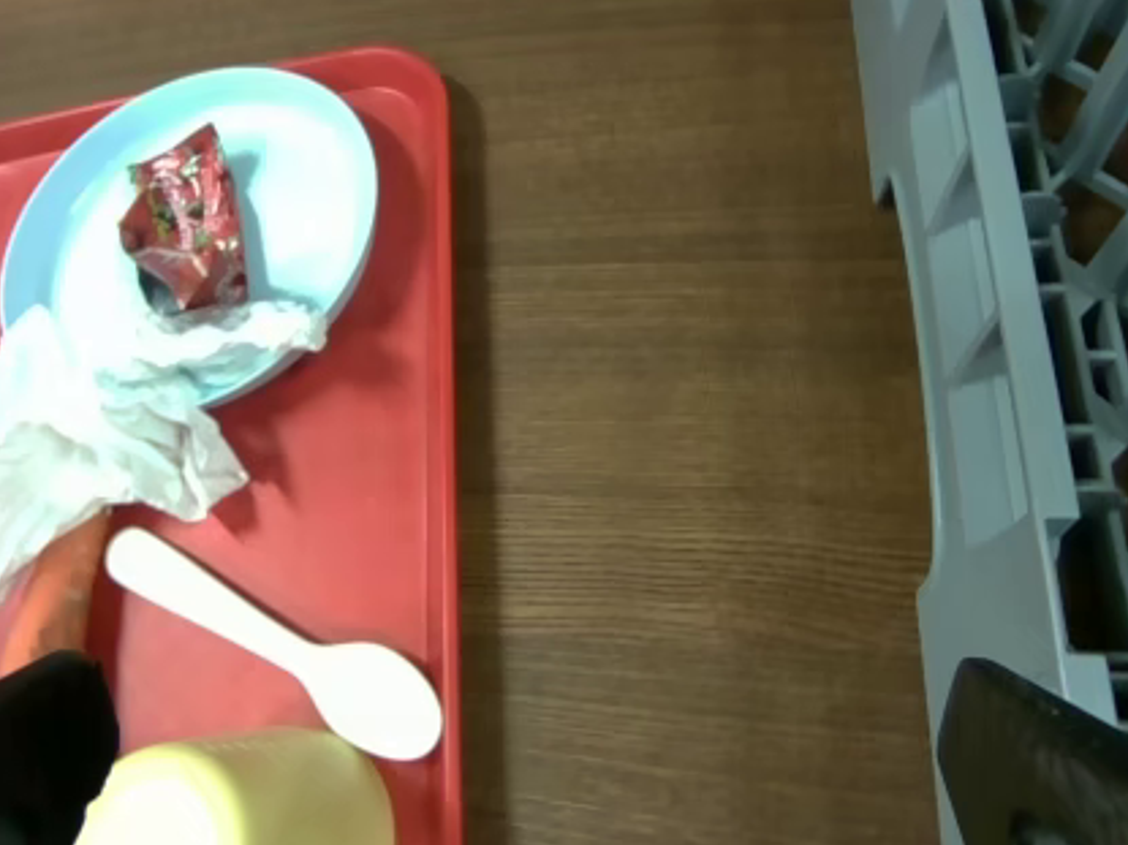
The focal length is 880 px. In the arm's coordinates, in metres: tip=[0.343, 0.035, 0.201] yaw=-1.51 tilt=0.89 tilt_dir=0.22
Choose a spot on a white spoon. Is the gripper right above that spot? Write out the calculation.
White spoon: at (373, 694)
Where the gripper would land: (646, 766)
Error right in the picture ≈ -0.089 m
Error up in the picture ≈ 0.021 m
Picture right, in the arm's axes = (cos(yaw), sin(yaw)) = (cos(-1.51), sin(-1.51)) = (0.061, -0.998)
Picture up, in the arm's axes = (-sin(yaw), cos(yaw)) = (0.998, 0.061)
Move = error right × picture right + error up × picture up = -0.089 × (0.061, -0.998) + 0.021 × (0.998, 0.061) = (0.016, 0.090) m
New position = tip + move = (0.343, 0.035) + (0.016, 0.090) = (0.359, 0.125) m
Distance to move = √(0.016² + 0.090²) = 0.091 m
Lined up (within 0.02 m)? 0.091 ≥ 0.02, so no
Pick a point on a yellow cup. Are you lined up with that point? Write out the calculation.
Yellow cup: at (259, 800)
Where the gripper would land: (646, 766)
Error right in the picture ≈ -0.096 m
Error up in the picture ≈ -0.011 m
Picture right, in the arm's axes = (cos(yaw), sin(yaw)) = (cos(-1.51), sin(-1.51)) = (0.061, -0.998)
Picture up, in the arm's axes = (-sin(yaw), cos(yaw)) = (0.998, 0.061)
Move = error right × picture right + error up × picture up = -0.096 × (0.061, -0.998) + (-0.011) × (0.998, 0.061) = (-0.017, 0.095) m
New position = tip + move = (0.343, 0.035) + (-0.017, 0.095) = (0.326, 0.130) m
Distance to move = √((-0.017)² + 0.095²) = 0.097 m
Lined up (within 0.02 m)? 0.097 ≥ 0.02, so no
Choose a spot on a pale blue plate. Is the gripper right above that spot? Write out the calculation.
Pale blue plate: at (294, 142)
Where the gripper would land: (646, 766)
Error right in the picture ≈ -0.149 m
Error up in the picture ≈ 0.268 m
Picture right, in the arm's axes = (cos(yaw), sin(yaw)) = (cos(-1.51), sin(-1.51)) = (0.061, -0.998)
Picture up, in the arm's axes = (-sin(yaw), cos(yaw)) = (0.998, 0.061)
Move = error right × picture right + error up × picture up = -0.149 × (0.061, -0.998) + 0.268 × (0.998, 0.061) = (0.258, 0.165) m
New position = tip + move = (0.343, 0.035) + (0.258, 0.165) = (0.601, 0.200) m
Distance to move = √(0.258² + 0.165²) = 0.306 m
Lined up (within 0.02 m)? 0.306 ≥ 0.02, so no
